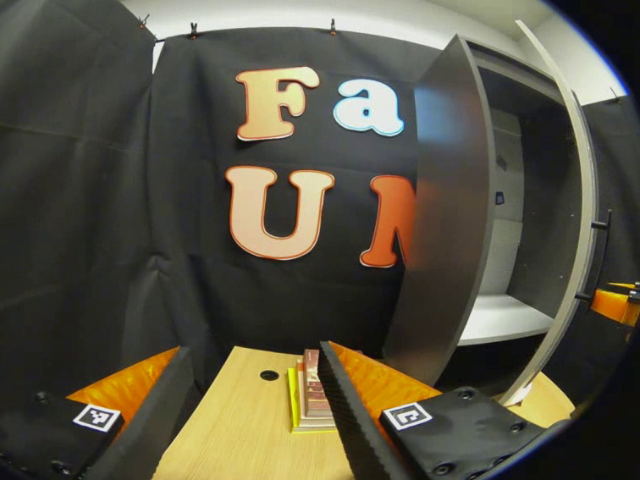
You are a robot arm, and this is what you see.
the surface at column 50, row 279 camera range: 33 centimetres
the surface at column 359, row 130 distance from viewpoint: 77 centimetres
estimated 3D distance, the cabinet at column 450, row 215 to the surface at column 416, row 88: 41 centimetres
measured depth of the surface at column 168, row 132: 70 centimetres
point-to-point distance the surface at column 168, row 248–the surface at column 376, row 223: 64 centimetres
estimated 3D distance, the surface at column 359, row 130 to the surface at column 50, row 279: 92 centimetres
